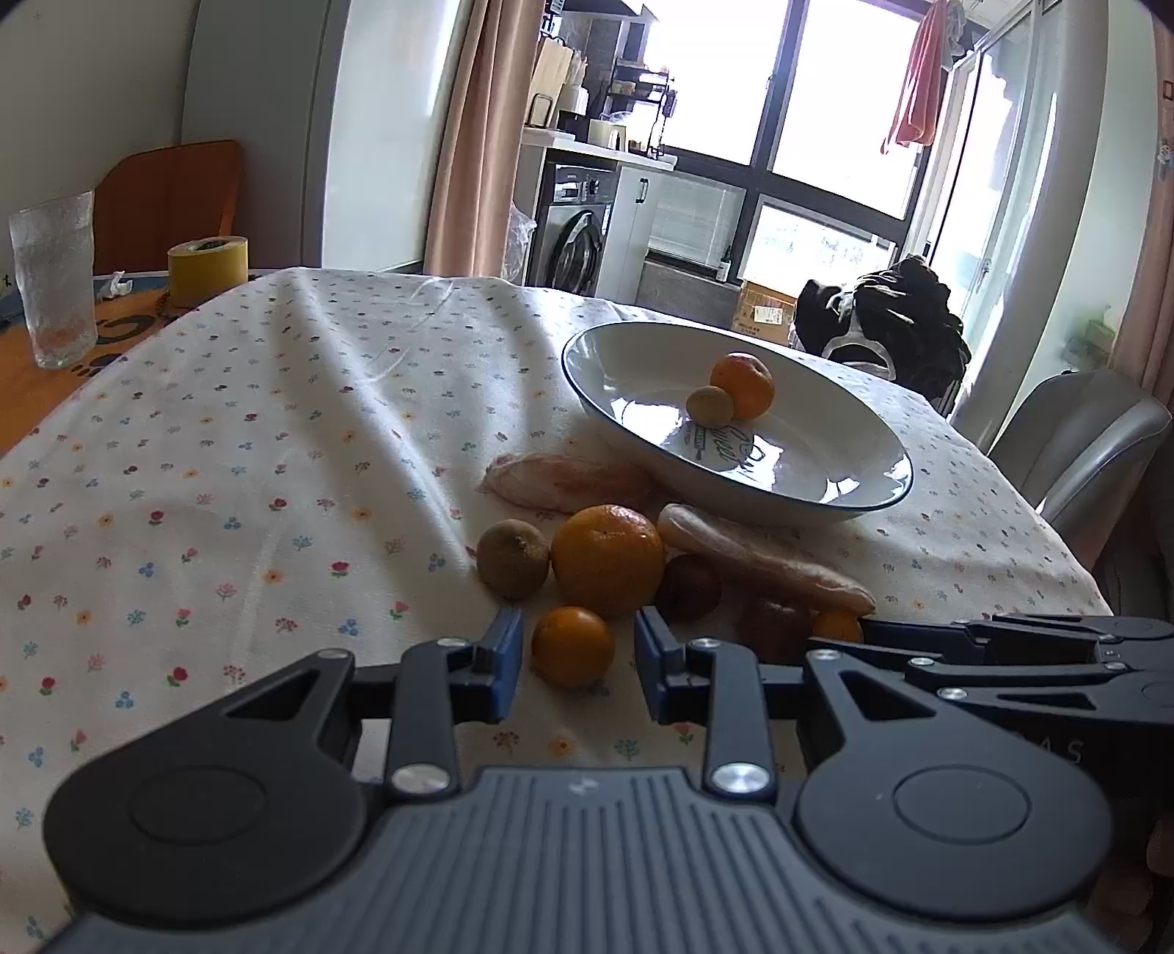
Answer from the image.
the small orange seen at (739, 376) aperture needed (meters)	0.04
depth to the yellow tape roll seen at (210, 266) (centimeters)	36
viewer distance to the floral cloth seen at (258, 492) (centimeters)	20
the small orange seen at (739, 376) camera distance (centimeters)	32
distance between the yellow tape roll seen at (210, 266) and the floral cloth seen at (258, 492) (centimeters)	31
